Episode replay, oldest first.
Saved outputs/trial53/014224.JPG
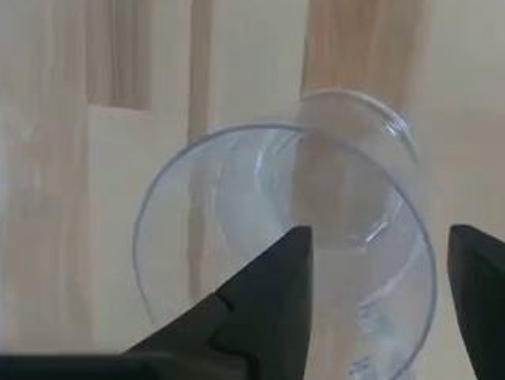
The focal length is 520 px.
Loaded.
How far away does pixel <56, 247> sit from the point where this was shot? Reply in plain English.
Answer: About 245 mm from the camera.
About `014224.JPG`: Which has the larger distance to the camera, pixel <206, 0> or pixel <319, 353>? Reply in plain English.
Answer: My answer is pixel <319, 353>.
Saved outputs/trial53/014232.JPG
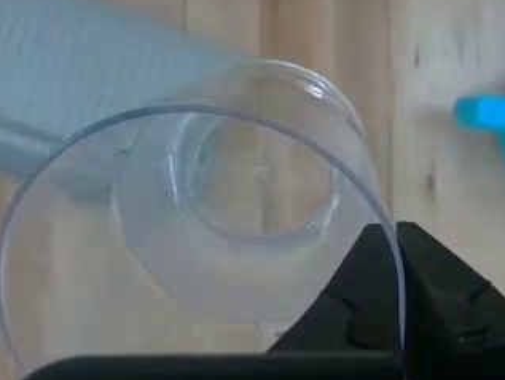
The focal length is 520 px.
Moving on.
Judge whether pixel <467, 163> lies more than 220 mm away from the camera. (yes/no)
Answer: Yes.
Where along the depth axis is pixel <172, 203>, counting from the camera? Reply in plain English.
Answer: That's 171 mm.
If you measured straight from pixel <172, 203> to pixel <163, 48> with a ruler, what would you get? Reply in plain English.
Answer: Close to 149 mm.
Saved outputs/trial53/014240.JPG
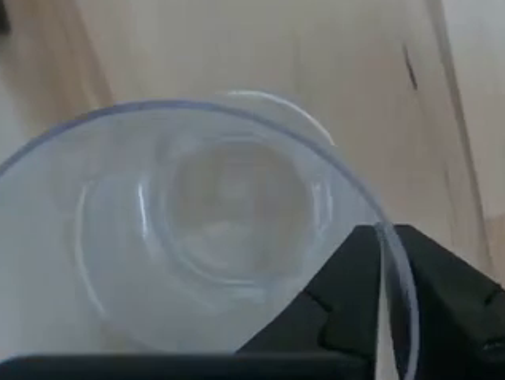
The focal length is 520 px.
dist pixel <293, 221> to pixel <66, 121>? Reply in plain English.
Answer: 75 mm
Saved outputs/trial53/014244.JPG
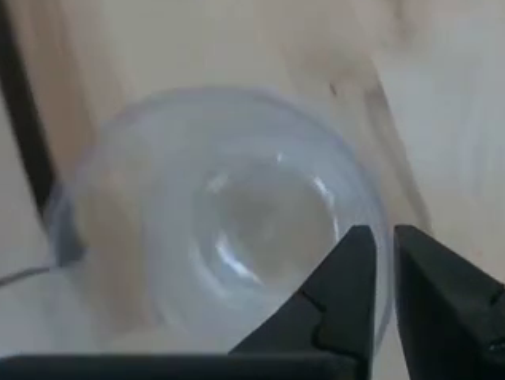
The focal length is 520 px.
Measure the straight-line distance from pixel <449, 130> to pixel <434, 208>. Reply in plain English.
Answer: approx 29 mm
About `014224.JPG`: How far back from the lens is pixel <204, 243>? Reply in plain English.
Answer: Depth: 221 mm.
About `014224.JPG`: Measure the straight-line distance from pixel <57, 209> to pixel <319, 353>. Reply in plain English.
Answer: roughly 128 mm
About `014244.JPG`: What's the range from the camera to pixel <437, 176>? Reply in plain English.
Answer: 178 mm.
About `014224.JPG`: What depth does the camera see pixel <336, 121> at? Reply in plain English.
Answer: 188 mm from the camera.
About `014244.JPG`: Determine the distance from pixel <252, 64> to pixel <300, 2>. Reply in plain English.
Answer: About 29 mm, straight-line.
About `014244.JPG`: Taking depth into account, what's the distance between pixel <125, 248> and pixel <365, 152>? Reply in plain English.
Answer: approx 95 mm
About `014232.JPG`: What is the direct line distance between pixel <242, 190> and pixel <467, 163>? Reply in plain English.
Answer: Somewhere around 136 mm.
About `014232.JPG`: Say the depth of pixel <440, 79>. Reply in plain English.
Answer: I'd estimate 291 mm.
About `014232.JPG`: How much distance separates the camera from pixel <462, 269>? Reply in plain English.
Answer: Roughly 79 mm from the viewpoint.
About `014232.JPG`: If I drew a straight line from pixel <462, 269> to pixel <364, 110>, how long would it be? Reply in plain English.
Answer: 231 mm or so.
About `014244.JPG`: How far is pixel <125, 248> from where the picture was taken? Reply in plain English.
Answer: Roughly 200 mm.
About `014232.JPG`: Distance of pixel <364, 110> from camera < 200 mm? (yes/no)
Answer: No.
